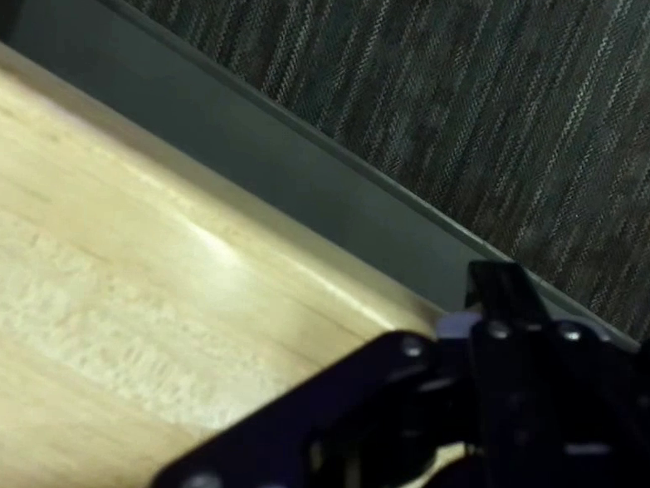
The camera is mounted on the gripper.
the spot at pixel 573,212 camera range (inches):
43
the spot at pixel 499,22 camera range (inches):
41
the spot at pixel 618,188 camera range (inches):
43
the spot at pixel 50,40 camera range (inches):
44
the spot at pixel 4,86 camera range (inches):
6
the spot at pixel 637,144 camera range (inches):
42
